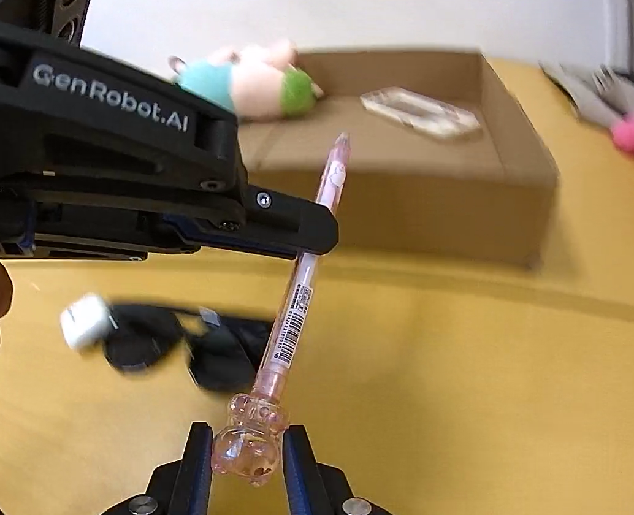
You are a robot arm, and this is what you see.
Input: Which is farther out, the surface at x=288, y=34 or the surface at x=321, y=471?
Output: the surface at x=288, y=34
Input: I'm trying to figure out if the surface at x=30, y=156 or the surface at x=398, y=343 is closer to the camera. Which?
Output: the surface at x=30, y=156
Input: I'd like the distance from the camera to the surface at x=175, y=369.
Output: 22.8 cm
